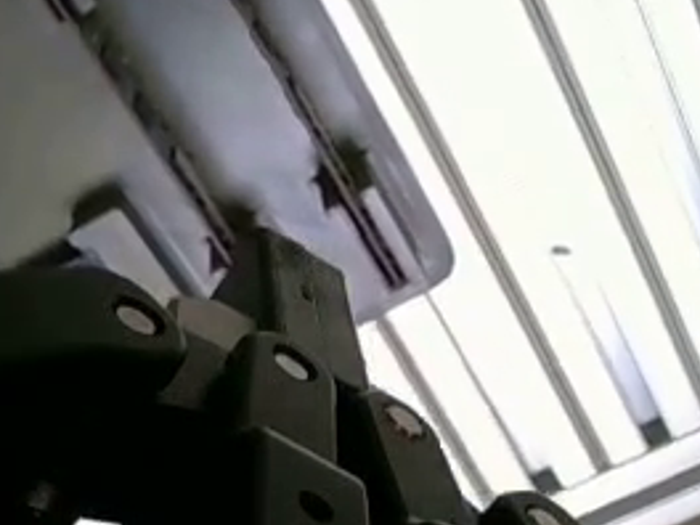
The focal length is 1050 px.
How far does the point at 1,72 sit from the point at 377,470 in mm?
199

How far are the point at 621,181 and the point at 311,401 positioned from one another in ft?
0.727

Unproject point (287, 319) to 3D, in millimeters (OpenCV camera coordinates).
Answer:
(-8, 8, 138)

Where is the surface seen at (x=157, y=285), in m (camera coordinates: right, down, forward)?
(-0.056, 0.007, 0.298)

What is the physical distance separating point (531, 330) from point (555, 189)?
48 mm

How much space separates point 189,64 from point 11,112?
50 millimetres

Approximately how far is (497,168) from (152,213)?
0.328ft

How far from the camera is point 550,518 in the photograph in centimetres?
11.8

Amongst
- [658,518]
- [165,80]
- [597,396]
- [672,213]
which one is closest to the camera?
[165,80]

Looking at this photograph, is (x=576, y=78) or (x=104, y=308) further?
(x=576, y=78)

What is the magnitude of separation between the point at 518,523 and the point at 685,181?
0.741 feet

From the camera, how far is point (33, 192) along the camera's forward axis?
289 mm

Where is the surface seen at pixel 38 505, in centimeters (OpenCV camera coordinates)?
(-3.1, 2.4, 10.1)

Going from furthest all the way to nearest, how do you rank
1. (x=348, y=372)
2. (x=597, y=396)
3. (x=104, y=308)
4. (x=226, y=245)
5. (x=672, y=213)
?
(x=597, y=396) > (x=672, y=213) > (x=226, y=245) > (x=348, y=372) > (x=104, y=308)

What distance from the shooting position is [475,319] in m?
0.333

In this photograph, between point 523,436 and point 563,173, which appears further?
point 523,436

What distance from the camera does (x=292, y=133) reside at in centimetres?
28.9

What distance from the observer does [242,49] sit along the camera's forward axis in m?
0.278

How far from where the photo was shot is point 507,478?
363 mm

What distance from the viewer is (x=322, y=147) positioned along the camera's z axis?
0.291m

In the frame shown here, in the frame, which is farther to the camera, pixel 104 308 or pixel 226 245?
pixel 226 245

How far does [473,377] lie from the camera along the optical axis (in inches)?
13.51

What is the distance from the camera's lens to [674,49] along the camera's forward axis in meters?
0.300
